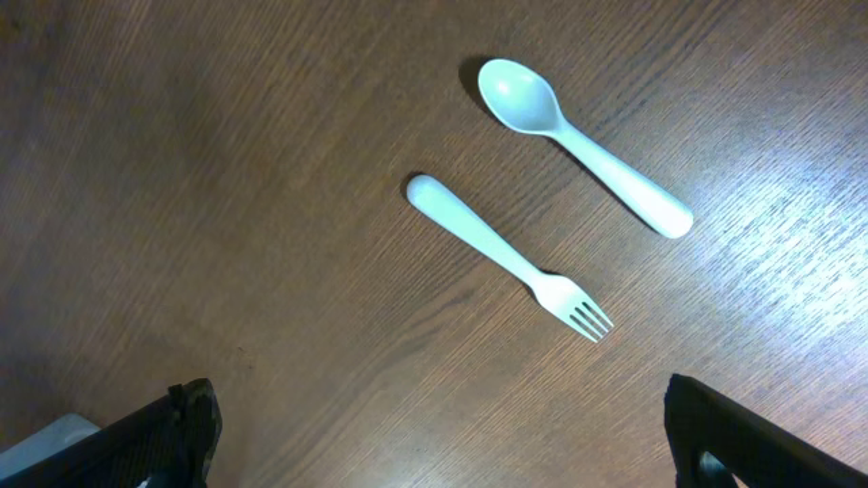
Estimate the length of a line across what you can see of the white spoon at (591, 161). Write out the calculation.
Actual size ~ 15.7 cm
Opposite edges: (484, 65), (676, 237)
Size in pixels = sqrt((676 - 484)**2 + (237 - 65)**2) = 258 px
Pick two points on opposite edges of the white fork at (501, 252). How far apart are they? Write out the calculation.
Actual size ~ 16.8 cm
Opposite edges: (408, 183), (607, 331)
Size in pixels = sqrt((607 - 408)**2 + (331 - 183)**2) = 248 px
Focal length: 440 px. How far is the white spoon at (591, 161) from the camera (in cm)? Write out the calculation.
Distance = focal length * actual size / size in pixels = 440 * 15.7 / 258 = 26.8 cm
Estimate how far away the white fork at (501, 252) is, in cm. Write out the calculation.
Distance = focal length * actual size / size in pixels = 440 * 16.8 / 248 = 29.8 cm
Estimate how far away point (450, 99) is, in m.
0.270
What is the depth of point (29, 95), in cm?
29.7
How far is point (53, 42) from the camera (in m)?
0.285
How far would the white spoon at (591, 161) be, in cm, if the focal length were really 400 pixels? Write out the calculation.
Distance = focal length * actual size / size in pixels = 400 * 15.7 / 258 = 24.3 cm
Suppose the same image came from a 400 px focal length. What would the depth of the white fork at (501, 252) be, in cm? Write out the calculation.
Distance = focal length * actual size / size in pixels = 400 * 16.8 / 248 = 27.1 cm
